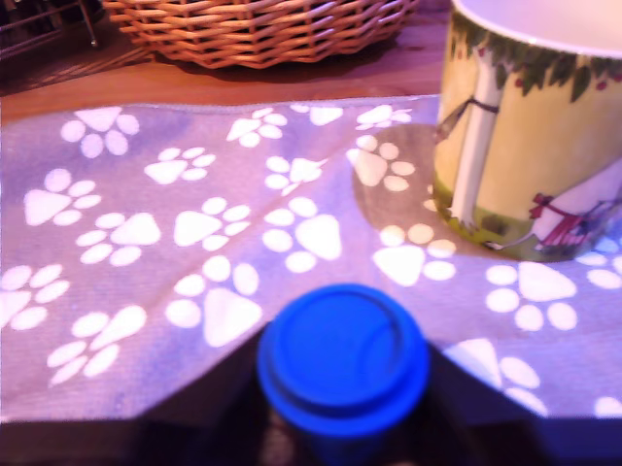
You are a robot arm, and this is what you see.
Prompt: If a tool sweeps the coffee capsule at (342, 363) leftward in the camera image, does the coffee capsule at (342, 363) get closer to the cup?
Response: no

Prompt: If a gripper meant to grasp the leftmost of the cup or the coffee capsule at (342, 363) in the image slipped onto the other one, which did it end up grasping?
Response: the cup

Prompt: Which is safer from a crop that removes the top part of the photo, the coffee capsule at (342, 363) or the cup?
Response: the coffee capsule

